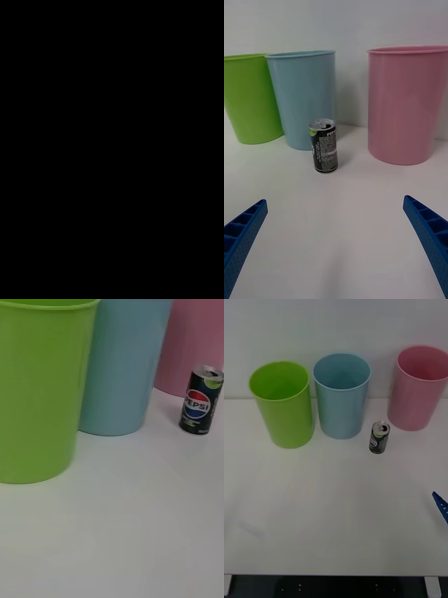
Input: Which one is more in the foreground, the can seen at (x=202, y=400) or the light blue bin seen at (x=125, y=349)? Use a full sentence.
Output: Between the light blue bin seen at (x=125, y=349) and the can seen at (x=202, y=400), the nearer to the camera turns out to be the light blue bin.
Input: how far is it the pink bin seen at (x=200, y=327) to the can seen at (x=202, y=400)
No need to be exact. Use a full sentence.
Output: The can seen at (x=202, y=400) lies at a distance from the pink bin seen at (x=200, y=327) of about 15 cm.
Input: I'd like the distance from the camera to the spot at pixel (x=34, y=375). No need to be exact. Use a full sentence.
Output: Relative to the camera, the spot at pixel (x=34, y=375) sits at a depth of 39 cm.
Input: Judging from the image, how far is the light blue bin seen at (x=125, y=349) from the spot at pixel (x=21, y=474)? No need to be exact. Use a full sentence.
Output: Taking depth into account, the light blue bin seen at (x=125, y=349) and the spot at pixel (x=21, y=474) are 20 cm apart.
Input: What's the spatial distance between the spot at pixel (x=155, y=501) and the spot at pixel (x=34, y=375)? No need to be exact. Use a full sentence.
Output: A string stretched from the spot at pixel (x=155, y=501) to the spot at pixel (x=34, y=375) would measure 20 cm.
Input: Which of the spot at pixel (x=175, y=542) and the pink bin seen at (x=200, y=327) is the camera farther from? Use a full sentence.
Output: Depth comparison of the spot at pixel (x=175, y=542) and the pink bin seen at (x=200, y=327): the farther is the pink bin seen at (x=200, y=327).
Input: Need the camera-distance difference: the spot at pixel (x=21, y=474) minus the spot at pixel (x=73, y=562). No need to be exact. Use a full sentence.
Output: The camera's distance to the spot at pixel (x=21, y=474) is greater than its distance to the spot at pixel (x=73, y=562) by 7 cm.
